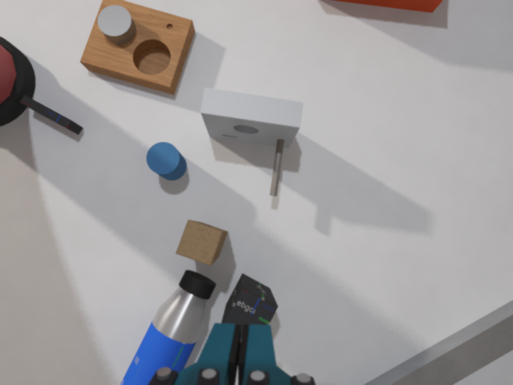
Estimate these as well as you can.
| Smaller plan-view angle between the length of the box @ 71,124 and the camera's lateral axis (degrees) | 28 deg |
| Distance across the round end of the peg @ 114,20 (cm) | 3.1cm |
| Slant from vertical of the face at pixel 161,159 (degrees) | 90 deg |
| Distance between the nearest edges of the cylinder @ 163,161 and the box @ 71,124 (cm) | 8.0cm |
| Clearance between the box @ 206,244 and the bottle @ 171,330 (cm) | 1.8cm |
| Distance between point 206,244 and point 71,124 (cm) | 18.0cm |
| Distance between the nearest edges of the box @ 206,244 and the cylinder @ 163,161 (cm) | 4.8cm |
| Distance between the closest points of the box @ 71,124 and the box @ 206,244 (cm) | 14.8cm |
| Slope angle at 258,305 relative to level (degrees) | 0 deg |
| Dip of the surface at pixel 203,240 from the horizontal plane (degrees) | 0 deg |
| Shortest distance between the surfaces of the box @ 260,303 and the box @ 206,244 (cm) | 2.7cm |
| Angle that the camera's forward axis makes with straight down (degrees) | 7 deg |
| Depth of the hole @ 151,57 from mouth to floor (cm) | 1.6cm |
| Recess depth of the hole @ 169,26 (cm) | 0.3cm |
